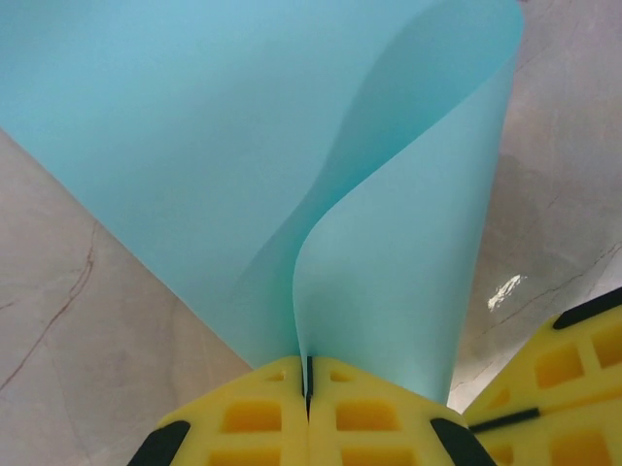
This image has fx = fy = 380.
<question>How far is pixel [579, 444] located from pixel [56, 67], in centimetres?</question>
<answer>11.5 centimetres</answer>
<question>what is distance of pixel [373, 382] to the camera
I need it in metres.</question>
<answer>0.075 metres</answer>
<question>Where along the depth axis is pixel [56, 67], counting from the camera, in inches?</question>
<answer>2.6 inches</answer>
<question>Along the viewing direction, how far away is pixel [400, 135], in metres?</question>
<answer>0.090 metres</answer>
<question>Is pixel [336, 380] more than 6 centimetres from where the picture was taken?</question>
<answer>yes</answer>
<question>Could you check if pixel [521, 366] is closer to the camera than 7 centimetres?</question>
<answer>no</answer>
